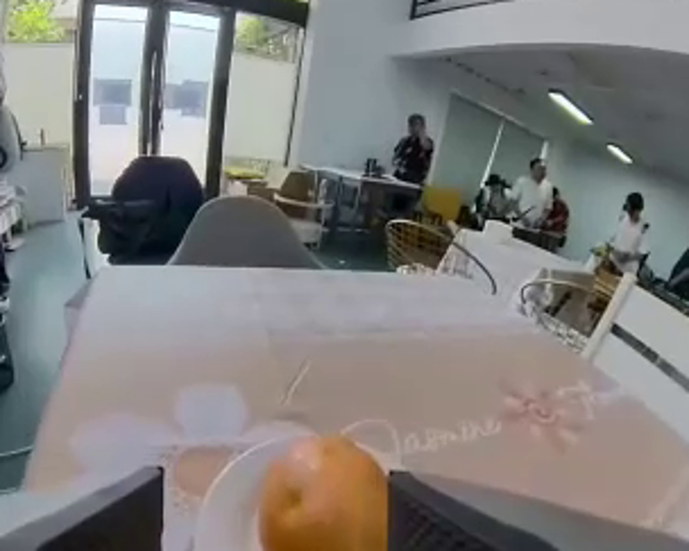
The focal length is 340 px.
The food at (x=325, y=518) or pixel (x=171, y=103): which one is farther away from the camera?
pixel (x=171, y=103)
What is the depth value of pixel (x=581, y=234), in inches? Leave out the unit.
222.2
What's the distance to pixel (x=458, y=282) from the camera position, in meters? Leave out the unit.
0.692
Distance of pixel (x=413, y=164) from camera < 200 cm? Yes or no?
no
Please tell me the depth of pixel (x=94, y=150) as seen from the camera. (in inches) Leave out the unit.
123.3
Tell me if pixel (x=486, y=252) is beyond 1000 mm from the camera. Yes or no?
yes
